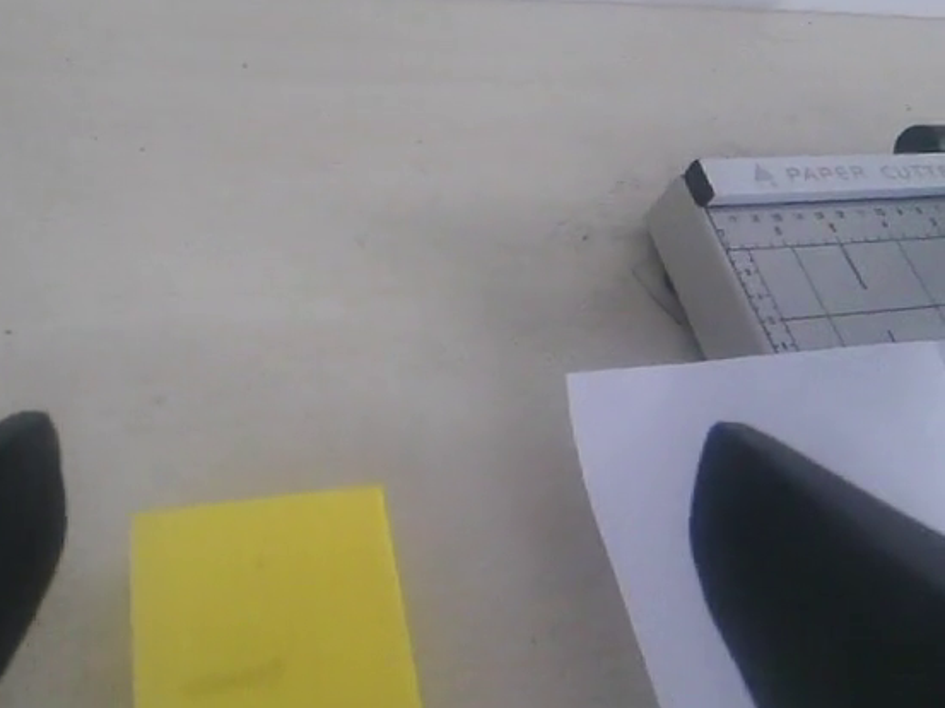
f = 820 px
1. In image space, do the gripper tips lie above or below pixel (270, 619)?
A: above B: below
A
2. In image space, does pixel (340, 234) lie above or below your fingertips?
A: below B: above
B
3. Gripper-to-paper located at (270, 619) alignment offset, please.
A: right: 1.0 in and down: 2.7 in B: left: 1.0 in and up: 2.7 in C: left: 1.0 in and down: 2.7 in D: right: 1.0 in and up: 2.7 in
C
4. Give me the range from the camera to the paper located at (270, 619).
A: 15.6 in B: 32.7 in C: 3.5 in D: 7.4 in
D
